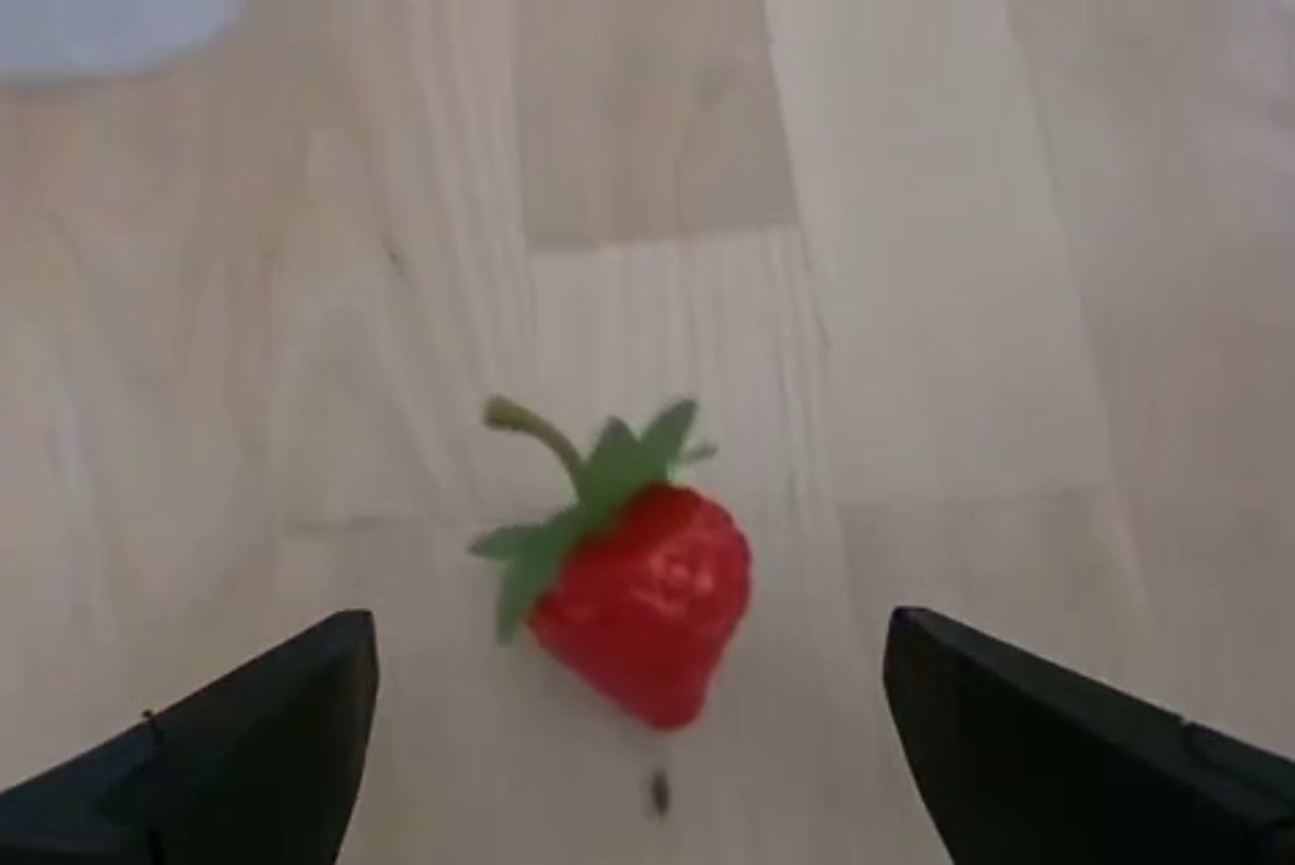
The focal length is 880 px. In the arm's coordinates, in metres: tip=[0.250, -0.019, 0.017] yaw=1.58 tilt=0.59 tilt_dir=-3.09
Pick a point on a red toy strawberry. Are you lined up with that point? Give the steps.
Red toy strawberry: pixel (628, 574)
Spot straight below the gripper: (623, 649)
Gap right in the image ≈ 0.000 m
Gap up in the image ≈ 0.009 m
Image right, in the arm's axes = (cos(yaw), sin(yaw)) = (cos(1.58), sin(1.58)) = (-0.009, 1.000)
Image up, in the arm's axes = (-sin(yaw), cos(yaw)) = (-1.000, -0.009)
Move = gap right × image right + gap up × image up = 0.000 × (-0.009, 1.000) + 0.009 × (-1.000, -0.009) = (-0.009, 0.000) m
Goal = tip + move = (0.250, -0.019) + (-0.009, 0.000) = (0.241, -0.019) m
Distance to move = √((-0.009)² + 0.000²) = 0.009 m
Lined up (within 0.02 m)? 0.009 < 0.02, so yes
